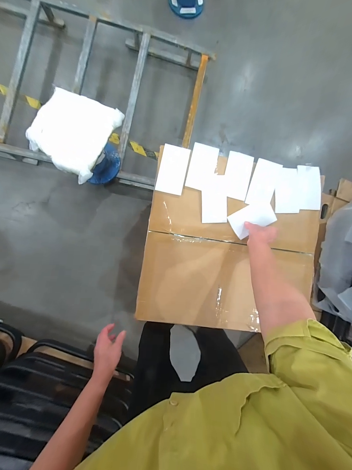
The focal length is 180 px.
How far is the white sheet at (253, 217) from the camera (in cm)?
56.5
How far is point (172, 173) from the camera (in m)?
0.529
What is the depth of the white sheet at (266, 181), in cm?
55.6
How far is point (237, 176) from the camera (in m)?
0.545
